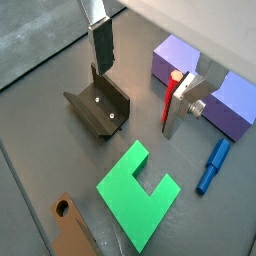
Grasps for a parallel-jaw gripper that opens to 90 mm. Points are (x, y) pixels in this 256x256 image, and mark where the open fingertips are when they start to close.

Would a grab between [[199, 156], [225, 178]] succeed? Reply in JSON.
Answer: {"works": true}

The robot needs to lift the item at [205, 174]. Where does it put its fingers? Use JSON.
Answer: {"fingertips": [[201, 158], [222, 177]]}

